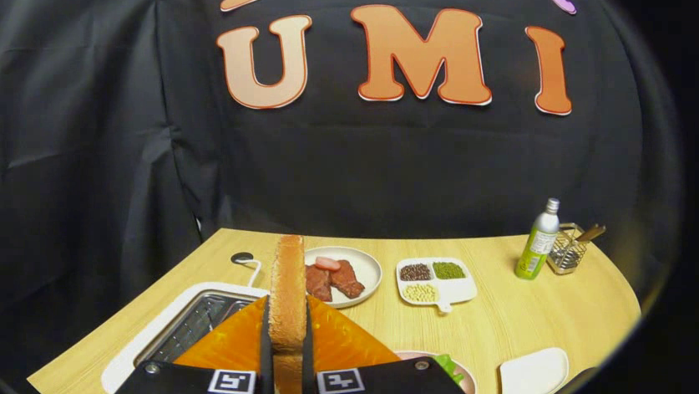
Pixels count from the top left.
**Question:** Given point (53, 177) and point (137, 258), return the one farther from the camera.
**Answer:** point (137, 258)

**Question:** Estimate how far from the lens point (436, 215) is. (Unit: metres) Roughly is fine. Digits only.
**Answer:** 0.79

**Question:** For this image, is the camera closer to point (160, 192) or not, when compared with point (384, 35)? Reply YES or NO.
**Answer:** NO

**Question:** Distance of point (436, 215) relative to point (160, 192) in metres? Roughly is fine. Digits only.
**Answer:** 0.88

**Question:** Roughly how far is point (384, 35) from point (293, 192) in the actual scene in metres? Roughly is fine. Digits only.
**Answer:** 0.61

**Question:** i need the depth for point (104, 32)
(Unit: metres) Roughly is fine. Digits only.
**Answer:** 0.44

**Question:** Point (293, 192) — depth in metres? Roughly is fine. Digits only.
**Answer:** 0.85

